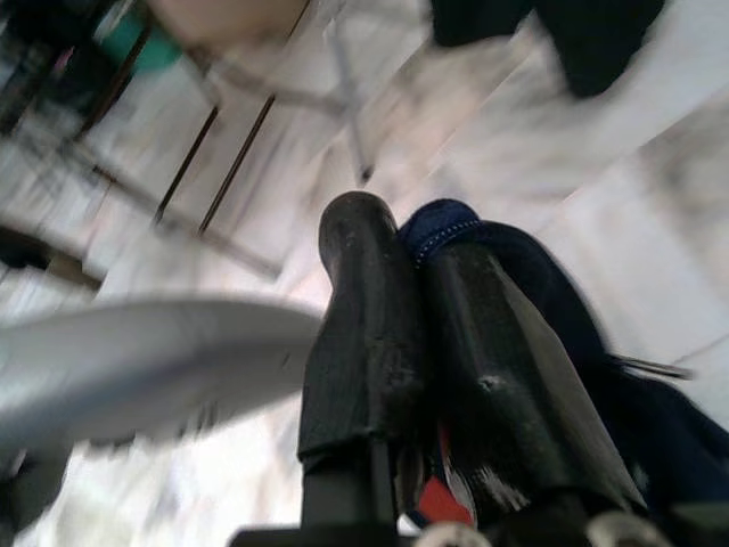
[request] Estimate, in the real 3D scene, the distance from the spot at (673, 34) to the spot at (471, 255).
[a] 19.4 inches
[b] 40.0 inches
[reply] [b] 40.0 inches
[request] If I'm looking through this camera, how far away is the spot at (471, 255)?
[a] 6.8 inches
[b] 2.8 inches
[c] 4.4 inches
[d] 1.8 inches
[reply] [b] 2.8 inches
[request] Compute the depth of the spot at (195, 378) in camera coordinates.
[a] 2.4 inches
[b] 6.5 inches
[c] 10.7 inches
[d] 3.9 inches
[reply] [c] 10.7 inches
